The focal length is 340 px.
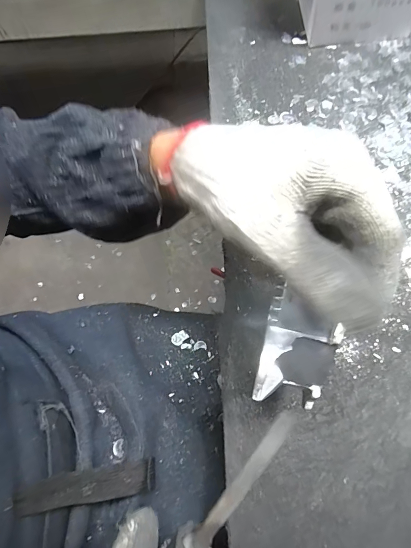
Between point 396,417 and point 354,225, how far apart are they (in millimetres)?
211

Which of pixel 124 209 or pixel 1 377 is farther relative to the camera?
pixel 1 377

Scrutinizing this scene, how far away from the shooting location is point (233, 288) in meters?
0.335

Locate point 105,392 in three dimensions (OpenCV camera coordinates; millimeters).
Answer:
(-95, 115, 356)

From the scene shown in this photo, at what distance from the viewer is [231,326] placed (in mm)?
326

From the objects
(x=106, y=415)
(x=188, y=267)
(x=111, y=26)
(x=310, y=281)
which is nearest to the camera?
(x=310, y=281)

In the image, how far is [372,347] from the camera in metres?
0.303

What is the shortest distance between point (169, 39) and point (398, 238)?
2.058ft

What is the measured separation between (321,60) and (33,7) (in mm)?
475

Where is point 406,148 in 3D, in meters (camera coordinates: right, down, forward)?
(0.227, -0.142, 0.358)

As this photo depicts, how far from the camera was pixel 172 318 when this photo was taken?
42.7cm

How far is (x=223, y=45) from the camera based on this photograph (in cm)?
43.8

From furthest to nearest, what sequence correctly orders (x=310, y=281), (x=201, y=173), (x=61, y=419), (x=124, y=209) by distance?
(x=61, y=419) → (x=124, y=209) → (x=201, y=173) → (x=310, y=281)

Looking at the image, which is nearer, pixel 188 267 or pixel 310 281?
pixel 310 281

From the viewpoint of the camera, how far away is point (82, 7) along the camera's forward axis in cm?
56.2

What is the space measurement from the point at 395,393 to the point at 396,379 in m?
0.012

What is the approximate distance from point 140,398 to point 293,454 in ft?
0.488

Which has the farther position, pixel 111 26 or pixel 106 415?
pixel 111 26

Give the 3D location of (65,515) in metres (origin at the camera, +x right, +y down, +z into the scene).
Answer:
(-0.111, 0.194, 0.302)

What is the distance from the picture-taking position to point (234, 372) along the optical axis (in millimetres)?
315

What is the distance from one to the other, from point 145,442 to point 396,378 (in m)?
0.234

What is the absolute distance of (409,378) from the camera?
0.291 m

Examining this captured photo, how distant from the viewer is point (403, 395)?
0.944ft
